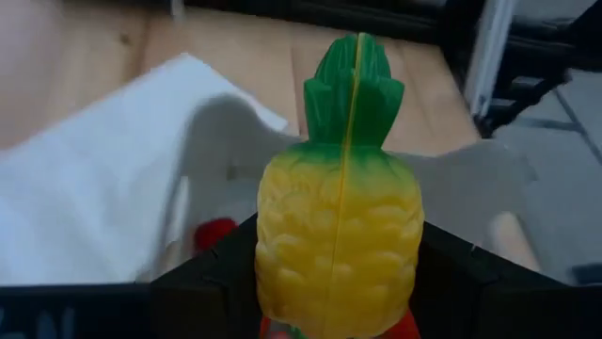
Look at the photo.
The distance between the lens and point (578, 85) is 79.6 in.
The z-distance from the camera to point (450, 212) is 8.9 in.
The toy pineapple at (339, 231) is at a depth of 2.7 in.
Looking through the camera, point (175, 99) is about 9.3 in away.
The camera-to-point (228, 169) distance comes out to 7.9 in.
